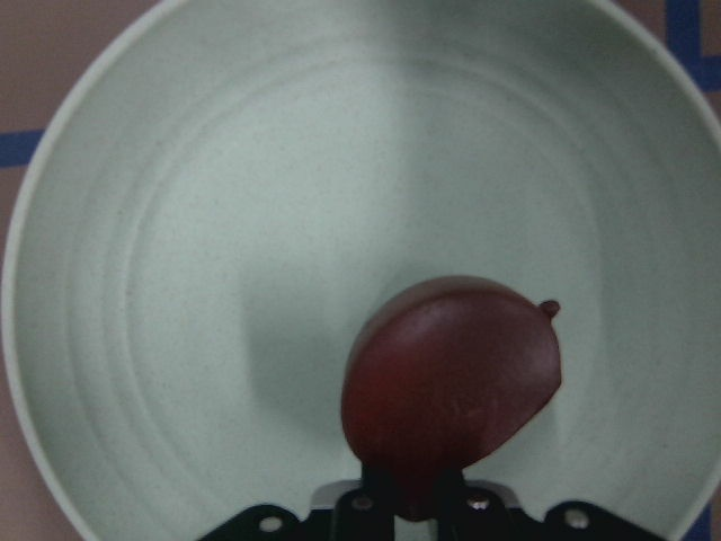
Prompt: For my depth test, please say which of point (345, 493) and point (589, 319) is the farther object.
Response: point (589, 319)

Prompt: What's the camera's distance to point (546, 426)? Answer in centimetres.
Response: 16.2

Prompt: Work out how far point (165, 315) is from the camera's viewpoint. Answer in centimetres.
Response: 15.5

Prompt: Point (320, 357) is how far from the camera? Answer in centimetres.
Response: 15.8

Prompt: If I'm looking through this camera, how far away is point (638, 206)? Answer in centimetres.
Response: 14.6

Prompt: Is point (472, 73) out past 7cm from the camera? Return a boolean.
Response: True

